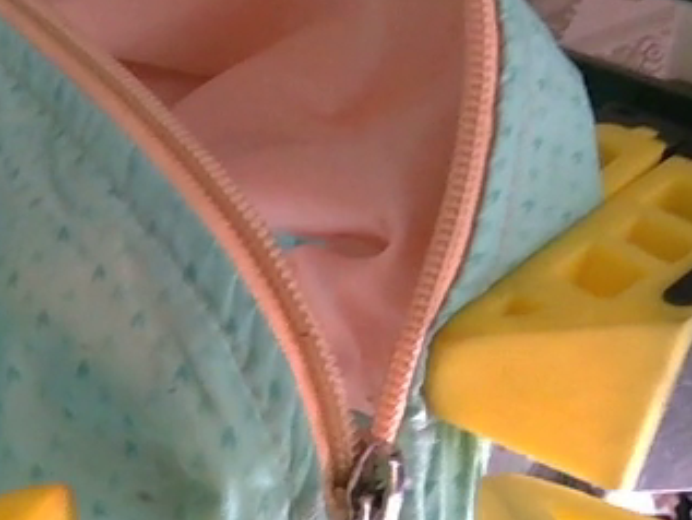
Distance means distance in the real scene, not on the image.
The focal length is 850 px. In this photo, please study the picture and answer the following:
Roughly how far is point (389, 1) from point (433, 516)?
8.6 cm

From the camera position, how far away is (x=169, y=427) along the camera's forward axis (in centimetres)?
11.0

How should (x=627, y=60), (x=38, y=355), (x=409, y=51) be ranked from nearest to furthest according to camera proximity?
(x=38, y=355) → (x=409, y=51) → (x=627, y=60)

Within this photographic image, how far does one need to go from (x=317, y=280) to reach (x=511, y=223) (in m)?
0.032

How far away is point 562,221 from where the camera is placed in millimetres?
143

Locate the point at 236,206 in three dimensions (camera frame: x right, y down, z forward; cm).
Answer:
(-1.5, -0.7, 11.6)

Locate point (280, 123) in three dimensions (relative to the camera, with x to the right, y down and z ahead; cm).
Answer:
(-1.2, -2.4, 15.1)

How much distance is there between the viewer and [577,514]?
8.4cm

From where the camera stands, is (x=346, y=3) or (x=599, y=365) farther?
(x=346, y=3)

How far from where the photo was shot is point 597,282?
5.45 inches

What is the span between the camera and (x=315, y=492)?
11.8 centimetres

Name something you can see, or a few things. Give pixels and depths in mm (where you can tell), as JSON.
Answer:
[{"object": "orange zipper", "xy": [215, 175]}, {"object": "metal slider", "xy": [372, 483], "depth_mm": 124}]

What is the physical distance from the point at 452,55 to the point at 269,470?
0.071 metres

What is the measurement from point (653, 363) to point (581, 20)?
0.672 m

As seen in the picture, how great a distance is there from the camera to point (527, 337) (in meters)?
0.127

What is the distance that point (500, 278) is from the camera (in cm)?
13.6

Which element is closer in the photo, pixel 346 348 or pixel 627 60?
pixel 346 348

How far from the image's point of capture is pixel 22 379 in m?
0.119
